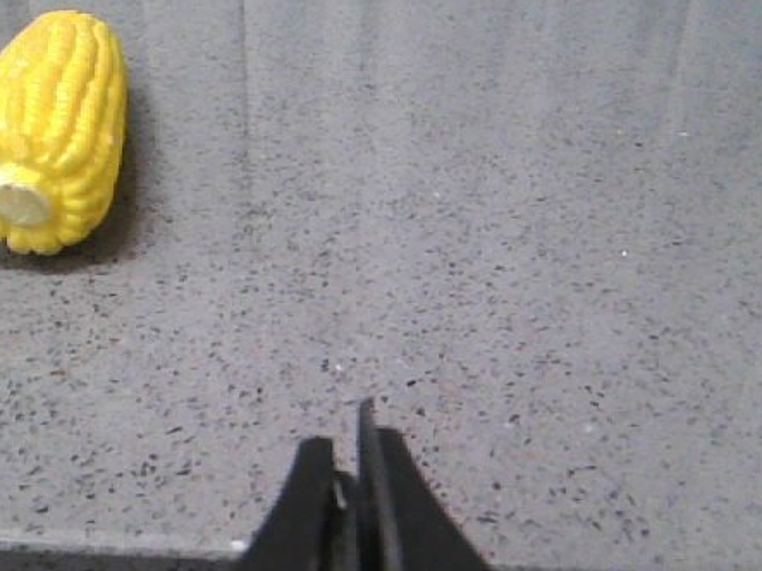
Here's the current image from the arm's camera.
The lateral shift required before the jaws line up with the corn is 9.3 centimetres to the left.
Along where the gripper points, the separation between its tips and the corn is 14.5 centimetres.
